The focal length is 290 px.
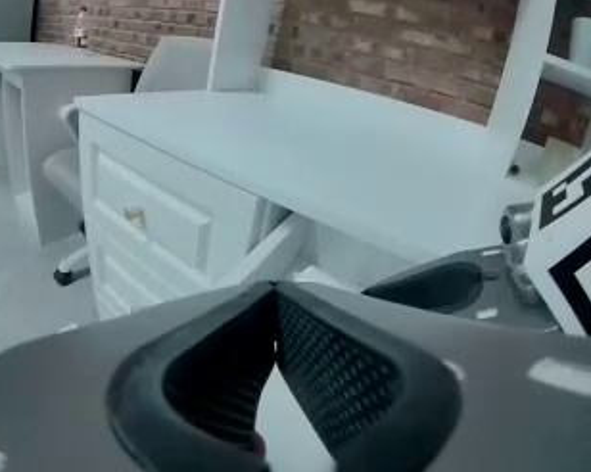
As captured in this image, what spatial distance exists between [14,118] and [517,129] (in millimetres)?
1692

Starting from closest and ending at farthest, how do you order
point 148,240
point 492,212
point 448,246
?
point 448,246 < point 492,212 < point 148,240

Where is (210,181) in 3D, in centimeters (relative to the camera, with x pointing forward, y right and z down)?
(32.4, -9.9, -6.0)

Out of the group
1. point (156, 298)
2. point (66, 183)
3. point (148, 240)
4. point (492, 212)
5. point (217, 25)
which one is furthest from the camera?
point (66, 183)

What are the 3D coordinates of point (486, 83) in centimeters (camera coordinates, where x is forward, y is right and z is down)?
(66.1, 55.2, -39.2)

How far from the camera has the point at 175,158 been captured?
13.07 inches

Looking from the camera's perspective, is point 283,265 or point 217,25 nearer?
point 283,265

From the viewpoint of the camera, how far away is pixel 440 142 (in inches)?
27.98

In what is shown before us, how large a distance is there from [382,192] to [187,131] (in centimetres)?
28.1

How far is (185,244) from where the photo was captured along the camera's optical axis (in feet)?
1.287

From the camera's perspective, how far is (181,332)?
0.079 meters

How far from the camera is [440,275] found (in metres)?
0.209

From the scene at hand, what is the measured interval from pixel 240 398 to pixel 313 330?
1.46 inches

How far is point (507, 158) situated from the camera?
477 millimetres

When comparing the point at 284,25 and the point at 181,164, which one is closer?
the point at 181,164

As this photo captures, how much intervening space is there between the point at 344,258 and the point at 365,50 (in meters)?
0.688

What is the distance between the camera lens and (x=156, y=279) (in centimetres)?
46.8

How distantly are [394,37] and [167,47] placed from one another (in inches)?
34.84

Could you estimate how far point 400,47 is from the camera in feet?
2.296

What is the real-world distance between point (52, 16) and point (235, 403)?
2535 millimetres

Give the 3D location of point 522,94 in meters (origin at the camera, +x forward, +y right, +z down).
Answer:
(0.421, 0.432, -0.230)

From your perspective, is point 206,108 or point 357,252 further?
point 206,108

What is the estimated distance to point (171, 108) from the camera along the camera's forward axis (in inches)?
18.18
